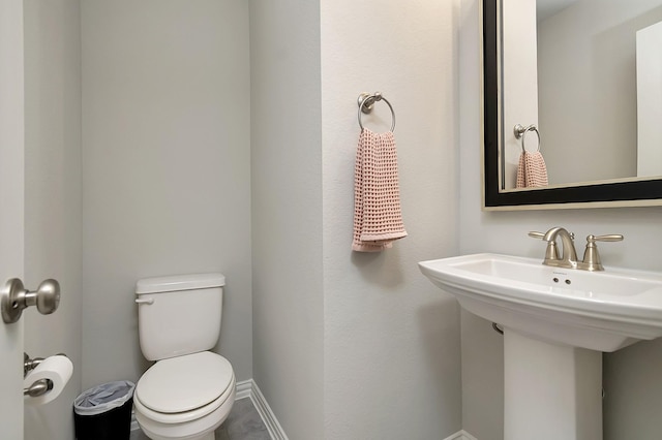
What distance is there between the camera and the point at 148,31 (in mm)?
1607

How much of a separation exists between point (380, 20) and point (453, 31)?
0.42 metres

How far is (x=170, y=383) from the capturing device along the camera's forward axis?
3.96 ft

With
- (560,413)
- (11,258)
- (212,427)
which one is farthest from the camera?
(212,427)

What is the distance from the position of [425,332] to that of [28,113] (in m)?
1.55

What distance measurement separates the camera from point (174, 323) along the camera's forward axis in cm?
147

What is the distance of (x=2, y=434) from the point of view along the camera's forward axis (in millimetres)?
412

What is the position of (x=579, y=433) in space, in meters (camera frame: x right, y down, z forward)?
(0.65, 0.56, 0.77)

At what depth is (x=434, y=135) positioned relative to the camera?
48.8 inches

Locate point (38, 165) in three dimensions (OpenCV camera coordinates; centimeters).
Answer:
(-96, -18, 97)

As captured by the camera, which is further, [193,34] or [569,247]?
[193,34]

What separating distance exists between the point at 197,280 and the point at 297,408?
80cm

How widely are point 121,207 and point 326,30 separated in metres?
1.35

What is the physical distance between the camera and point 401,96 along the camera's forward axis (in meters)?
1.14

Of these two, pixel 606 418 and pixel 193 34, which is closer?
pixel 606 418

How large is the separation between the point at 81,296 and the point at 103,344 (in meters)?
0.27

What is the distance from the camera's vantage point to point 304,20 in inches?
41.7

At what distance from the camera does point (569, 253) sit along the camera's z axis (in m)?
0.90

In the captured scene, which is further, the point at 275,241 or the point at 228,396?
the point at 275,241

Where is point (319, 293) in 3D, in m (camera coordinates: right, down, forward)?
(-0.04, 0.25, 1.02)

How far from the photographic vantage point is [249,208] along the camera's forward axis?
72.5 inches

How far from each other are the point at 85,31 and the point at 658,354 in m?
2.58

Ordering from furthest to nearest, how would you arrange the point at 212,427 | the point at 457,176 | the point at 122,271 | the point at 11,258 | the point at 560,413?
the point at 122,271, the point at 457,176, the point at 212,427, the point at 560,413, the point at 11,258
